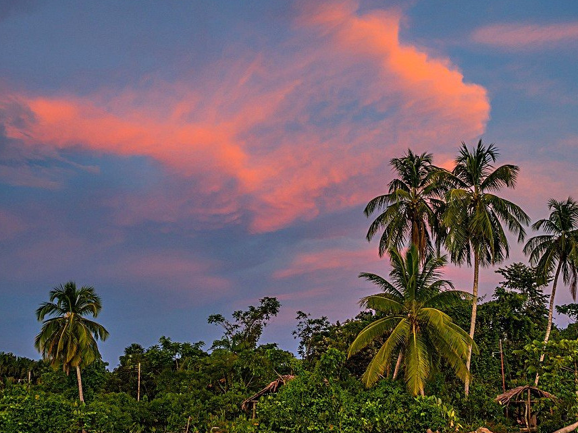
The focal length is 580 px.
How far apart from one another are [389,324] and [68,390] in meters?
27.3

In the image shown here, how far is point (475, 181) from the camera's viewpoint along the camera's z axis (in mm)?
32804

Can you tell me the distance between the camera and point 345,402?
29959mm

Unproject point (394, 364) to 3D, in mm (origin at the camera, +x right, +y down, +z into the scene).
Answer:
(6300, 8832, 34240)

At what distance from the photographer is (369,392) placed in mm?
30165

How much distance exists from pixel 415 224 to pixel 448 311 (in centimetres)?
564

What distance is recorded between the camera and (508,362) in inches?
1332

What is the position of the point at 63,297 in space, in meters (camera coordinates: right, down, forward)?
(-17.17, 6.21, 45.15)

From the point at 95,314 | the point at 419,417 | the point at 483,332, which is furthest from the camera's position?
the point at 95,314

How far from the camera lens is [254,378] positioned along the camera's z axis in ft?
126

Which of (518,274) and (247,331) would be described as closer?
(518,274)

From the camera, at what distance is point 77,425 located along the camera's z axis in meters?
38.3

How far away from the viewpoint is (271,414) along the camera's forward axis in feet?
104

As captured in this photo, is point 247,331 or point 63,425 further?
point 247,331

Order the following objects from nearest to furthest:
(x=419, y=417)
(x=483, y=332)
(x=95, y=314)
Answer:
(x=419, y=417) < (x=483, y=332) < (x=95, y=314)

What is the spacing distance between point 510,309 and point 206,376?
774 inches

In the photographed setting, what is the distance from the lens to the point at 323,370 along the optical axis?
32369 mm

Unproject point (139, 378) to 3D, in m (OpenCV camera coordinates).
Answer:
(-11.12, 12.12, 43.83)

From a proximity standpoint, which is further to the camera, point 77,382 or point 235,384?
point 77,382

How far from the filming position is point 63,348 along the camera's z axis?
43449mm

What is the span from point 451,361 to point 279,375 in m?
11.8

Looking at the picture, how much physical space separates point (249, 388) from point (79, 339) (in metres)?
14.2

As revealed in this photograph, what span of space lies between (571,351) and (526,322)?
29.4ft
